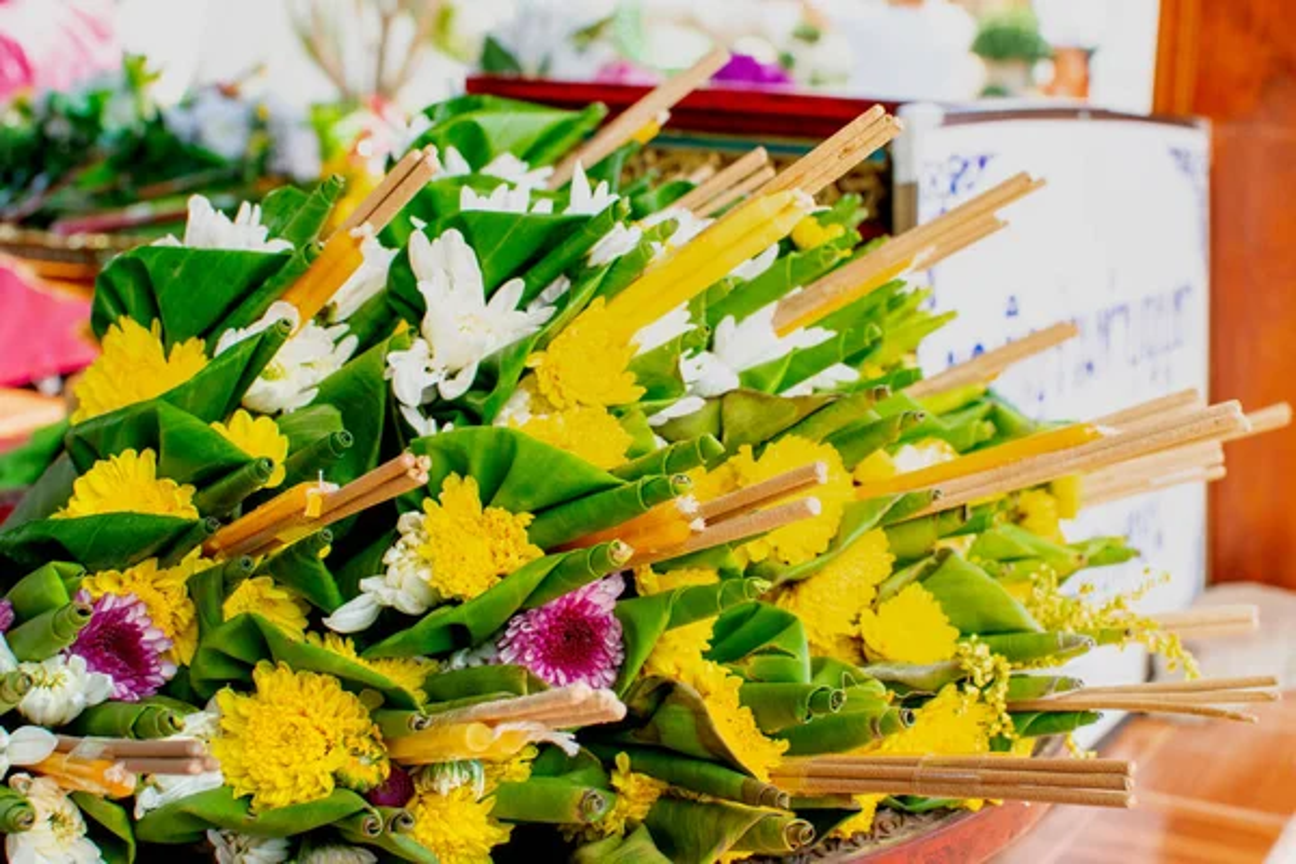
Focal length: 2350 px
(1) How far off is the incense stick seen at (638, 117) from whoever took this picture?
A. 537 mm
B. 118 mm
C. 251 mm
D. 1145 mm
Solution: D. 1145 mm
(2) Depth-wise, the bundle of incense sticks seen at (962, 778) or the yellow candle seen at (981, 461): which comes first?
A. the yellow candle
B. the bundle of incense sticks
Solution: B. the bundle of incense sticks
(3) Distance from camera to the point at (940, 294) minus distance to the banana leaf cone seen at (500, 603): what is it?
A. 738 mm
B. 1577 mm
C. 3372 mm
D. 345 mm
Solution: D. 345 mm
